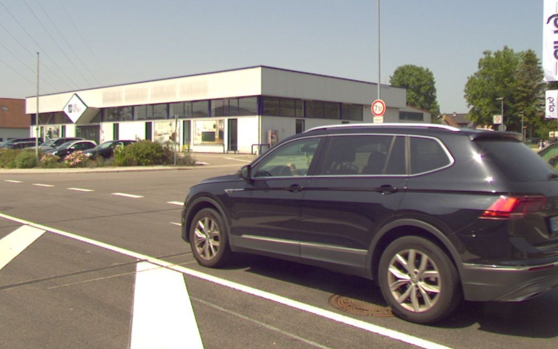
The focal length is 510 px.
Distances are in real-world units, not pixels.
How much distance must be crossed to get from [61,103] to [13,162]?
32.6 metres

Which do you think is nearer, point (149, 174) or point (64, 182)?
point (64, 182)

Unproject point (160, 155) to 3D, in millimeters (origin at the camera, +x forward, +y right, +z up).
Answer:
(29800, -6824, 1110)

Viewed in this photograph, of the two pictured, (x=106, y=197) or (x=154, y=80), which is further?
(x=154, y=80)

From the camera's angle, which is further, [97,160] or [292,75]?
[292,75]

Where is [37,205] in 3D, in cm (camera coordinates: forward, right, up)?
(1150, -527, -64)

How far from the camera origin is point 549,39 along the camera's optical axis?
67.1 feet

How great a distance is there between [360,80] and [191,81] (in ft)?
51.1

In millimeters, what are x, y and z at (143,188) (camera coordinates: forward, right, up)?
(16285, -4218, -401)

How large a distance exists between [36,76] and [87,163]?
20.4ft

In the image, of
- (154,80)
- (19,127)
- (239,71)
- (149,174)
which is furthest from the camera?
(19,127)

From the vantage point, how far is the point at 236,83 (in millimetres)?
39534

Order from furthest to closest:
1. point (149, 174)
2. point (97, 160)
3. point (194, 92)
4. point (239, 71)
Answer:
point (194, 92) → point (239, 71) → point (97, 160) → point (149, 174)

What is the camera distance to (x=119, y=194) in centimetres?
1430

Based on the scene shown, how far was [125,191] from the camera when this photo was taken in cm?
1495

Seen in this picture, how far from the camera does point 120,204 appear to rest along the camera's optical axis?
12.0m

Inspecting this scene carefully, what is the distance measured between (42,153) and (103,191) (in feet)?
55.0

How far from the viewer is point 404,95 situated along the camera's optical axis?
5327 cm

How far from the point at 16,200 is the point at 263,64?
2704 centimetres

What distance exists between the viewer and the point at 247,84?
3860cm

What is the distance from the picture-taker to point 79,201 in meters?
12.3

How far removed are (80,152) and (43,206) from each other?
18.6 metres

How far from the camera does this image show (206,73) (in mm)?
41975
